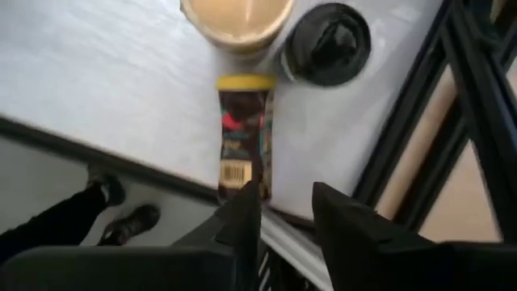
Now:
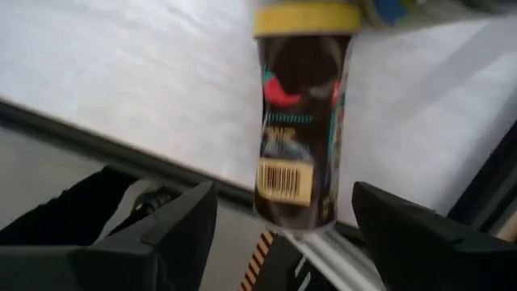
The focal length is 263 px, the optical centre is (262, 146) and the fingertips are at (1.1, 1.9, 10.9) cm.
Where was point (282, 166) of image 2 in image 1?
[233, 164]
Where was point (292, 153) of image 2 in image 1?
[239, 156]
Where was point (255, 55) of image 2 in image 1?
[217, 99]
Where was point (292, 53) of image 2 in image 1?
[236, 100]
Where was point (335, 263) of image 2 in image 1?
[288, 246]
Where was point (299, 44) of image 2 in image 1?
[239, 95]
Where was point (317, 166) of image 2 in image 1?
[254, 163]
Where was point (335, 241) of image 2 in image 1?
[283, 227]
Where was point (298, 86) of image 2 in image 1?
[240, 117]
